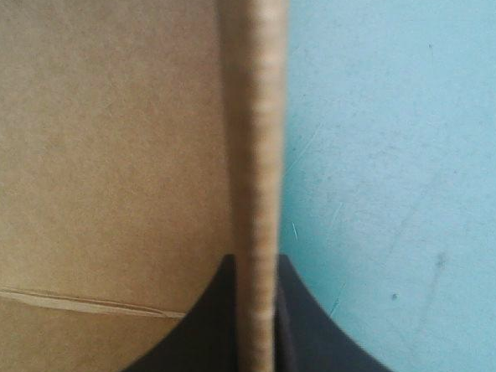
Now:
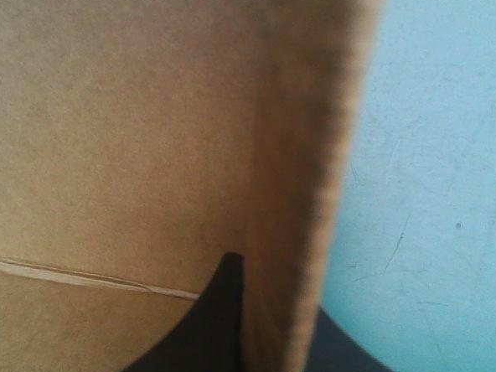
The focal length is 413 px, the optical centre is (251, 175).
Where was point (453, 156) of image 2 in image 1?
[393, 224]
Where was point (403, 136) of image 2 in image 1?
[345, 199]
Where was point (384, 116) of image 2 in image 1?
[328, 178]
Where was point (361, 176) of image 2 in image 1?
[300, 235]
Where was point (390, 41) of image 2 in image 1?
[338, 105]
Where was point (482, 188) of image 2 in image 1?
[420, 259]
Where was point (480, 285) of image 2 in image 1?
[413, 362]
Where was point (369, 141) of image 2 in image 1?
[311, 200]
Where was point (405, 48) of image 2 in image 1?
[352, 113]
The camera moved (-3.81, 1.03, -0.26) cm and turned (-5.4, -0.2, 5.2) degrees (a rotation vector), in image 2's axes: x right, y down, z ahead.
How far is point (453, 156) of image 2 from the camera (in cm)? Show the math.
Same point in image 1: (393, 224)
Lens distortion: small
Corrected for the turn = (393, 224) rotated by (5.4, 0.2, -5.2) degrees = (396, 172)
Disparity in x = 396 - 453 = -57 px
Pixels from centre = 396 - 251 = 145 px
Depth = (focal length * move right - pixels from centre * move ahead) / disparity = (413 * (-3.81) - 145 * (-0.26)) / (-57) = (-1573.53 - (-37.7)) / (-57) = -1535.83 / (-57) = 26.9 cm
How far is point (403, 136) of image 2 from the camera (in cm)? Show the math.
Same point in image 1: (345, 199)
Lens distortion: small
Corrected for the turn = (345, 199) rotated by (5.4, 0.2, -5.2) degrees = (347, 151)
Disparity in x = 347 - 403 = -56 px
Pixels from centre = 347 - 251 = 96 px
Depth = (focal length * move right - pixels from centre * move ahead) / disparity = (413 * (-3.81) - 96 * (-0.26)) / (-56) = (-1573.53 - (-24.96)) / (-56) = -1548.57 / (-56) = 27.7 cm
